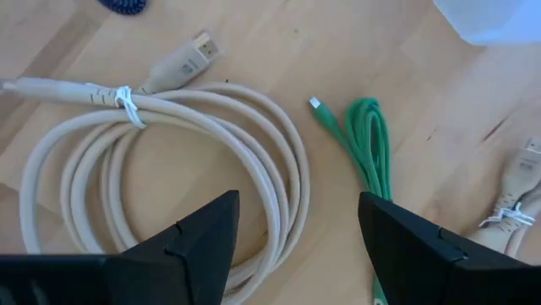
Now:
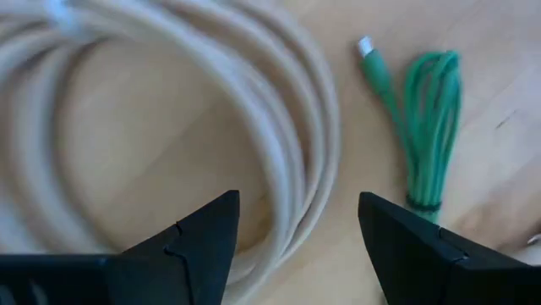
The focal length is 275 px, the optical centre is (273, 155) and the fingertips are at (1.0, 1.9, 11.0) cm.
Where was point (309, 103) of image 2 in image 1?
[282, 141]
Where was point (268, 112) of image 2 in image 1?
[252, 151]
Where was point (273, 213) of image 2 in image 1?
[267, 228]
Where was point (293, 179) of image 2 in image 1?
[278, 195]
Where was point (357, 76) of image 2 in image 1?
[313, 121]
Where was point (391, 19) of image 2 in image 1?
[329, 83]
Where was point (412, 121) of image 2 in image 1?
[356, 146]
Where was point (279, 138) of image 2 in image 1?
[261, 167]
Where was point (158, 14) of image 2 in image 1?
[183, 108]
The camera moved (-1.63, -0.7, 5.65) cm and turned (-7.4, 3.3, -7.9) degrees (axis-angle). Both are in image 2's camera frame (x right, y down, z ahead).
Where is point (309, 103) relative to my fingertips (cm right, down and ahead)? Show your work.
Match in image 1: (282, 141)
Lens distortion: small
With the camera's turn undone = (282, 141) rotated by (7.4, -3.3, 7.9) degrees = (271, 105)
Parallax in x = 271 − 309 = -38 px
Pixels from centre = 271 − 273 = -2 px
Depth = (focal length × move right − pixels from centre × move ahead) / parallax = (275 × (-1.63) − (-2) × 5.65) / (-38) = (-448.25 − (-11.3)) / (-38) = -436.95 / (-38) = 11.5 cm
Right of the camera = (x − centre x) × depth / focal length = (309 − 273) × 11.5 / 275 = 1.5 cm
Down from the camera = (y − centre y) × depth / focal length = (103 − 155) × 11.5 / 275 = -2.2 cm
From the fingertips = (right, down, depth) − fingertips = (1.5, -2.2, 11.5) − (1.0, 1.9, 11.0) = (0.5, -4.1, 0.5) cm
Between the fingers? no
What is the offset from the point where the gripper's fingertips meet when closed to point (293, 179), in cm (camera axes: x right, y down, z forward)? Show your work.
Match in image 1: (278, 195)
Lens distortion: small
With the camera's turn undone = (278, 195) rotated by (7.4, -3.3, 7.9) degrees = (259, 159)
Parallax in x = 259 − 293 = -34 px
Pixels from centre = 259 − 273 = -14 px
Depth = (focal length × move right − pixels from centre × move ahead) / parallax = (275 × (-1.63) − (-14) × 5.65) / (-34) = (-448.25 − (-79.1)) / (-34) = -369.15 / (-34) = 10.9 cm
Right of the camera = (x − centre x) × depth / focal length = (293 − 273) × 10.9 / 275 = 0.8 cm
Down from the camera = (y − centre y) × depth / focal length = (179 − 155) × 10.9 / 275 = 1.0 cm
From the fingertips = (right, down, depth) − fingertips = (0.8, 1.0, 10.9) − (1.0, 1.9, 11.0) = (-0.2, -0.9, -0.1) cm
Between the fingers? yes
